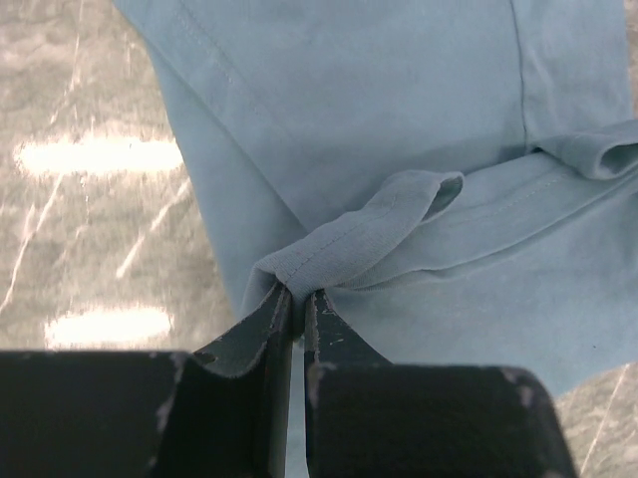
<question>10 cm: is pixel [109, 262] farther than that from the camera? Return a boolean.</question>
<answer>True</answer>
<question>Distance of pixel [143, 47] from camera < 30 cm? Return a boolean.</question>
<answer>True</answer>
<question>Can you tell how far pixel [101, 136] is from the camera (cm)?</question>
<answer>It's about 18.5 cm away.</answer>
